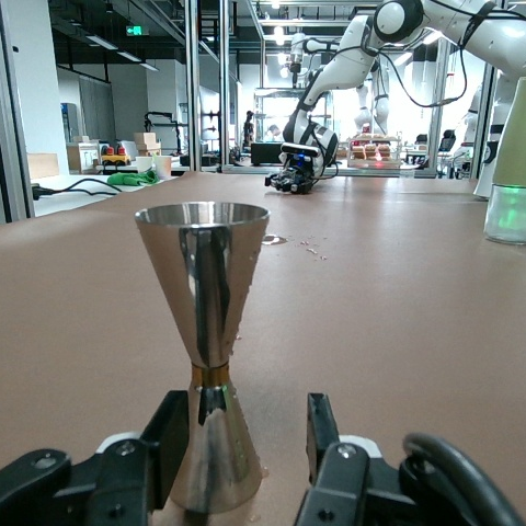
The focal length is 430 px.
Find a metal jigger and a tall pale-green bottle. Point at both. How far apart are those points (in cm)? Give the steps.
Metal jigger: at (202, 246), depth ≈ 13.2 cm
Tall pale-green bottle: at (514, 213), depth ≈ 61.8 cm
Offset in the image plane ≈ 38.3 cm
Depth offset = 61.8 - 13.2 = 48.6 cm
Total distance = √(offset in the image plane² + depth offset²) = √(38.3² + 48.6²) = 61.9 cm
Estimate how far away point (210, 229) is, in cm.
13.0
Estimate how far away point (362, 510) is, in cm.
9.4
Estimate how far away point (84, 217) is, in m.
0.776
